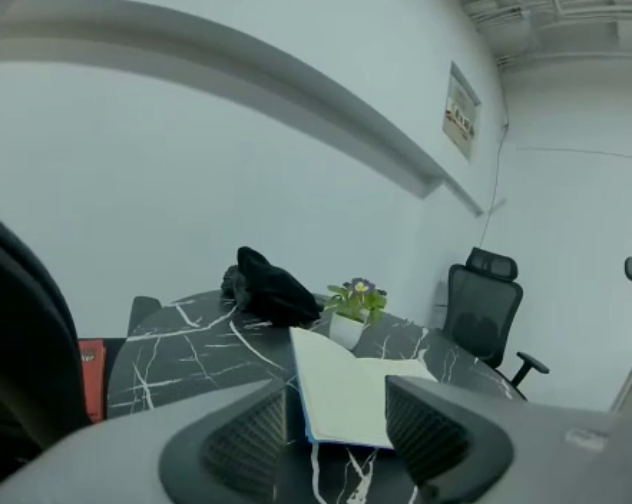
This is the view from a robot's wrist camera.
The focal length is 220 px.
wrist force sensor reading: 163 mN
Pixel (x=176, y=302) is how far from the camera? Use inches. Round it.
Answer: roughly 16 inches
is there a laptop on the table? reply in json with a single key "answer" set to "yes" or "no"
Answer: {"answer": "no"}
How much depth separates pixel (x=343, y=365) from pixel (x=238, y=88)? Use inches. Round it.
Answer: roughly 14 inches
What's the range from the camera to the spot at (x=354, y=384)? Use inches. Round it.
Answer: roughly 10 inches
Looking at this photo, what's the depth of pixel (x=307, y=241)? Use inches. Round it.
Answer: roughly 35 inches
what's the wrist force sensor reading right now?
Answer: the wrist force sensor reads 163 mN.
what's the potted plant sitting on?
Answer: the potted plant is sitting on the dark table with white veins.
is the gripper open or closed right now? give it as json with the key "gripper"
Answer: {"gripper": "open"}
